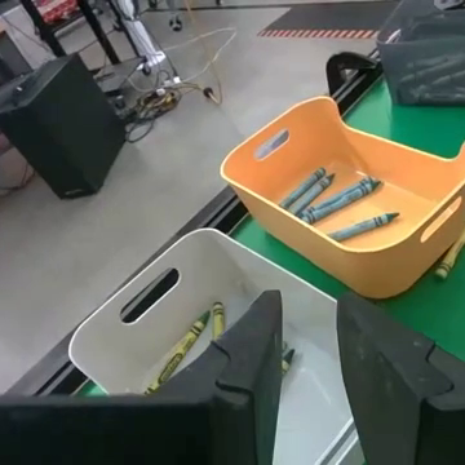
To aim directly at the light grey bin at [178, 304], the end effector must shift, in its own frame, down.
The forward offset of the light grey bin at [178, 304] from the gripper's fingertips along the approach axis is 21.1 centimeters.
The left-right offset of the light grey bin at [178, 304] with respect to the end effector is 8.9 centimeters to the left.
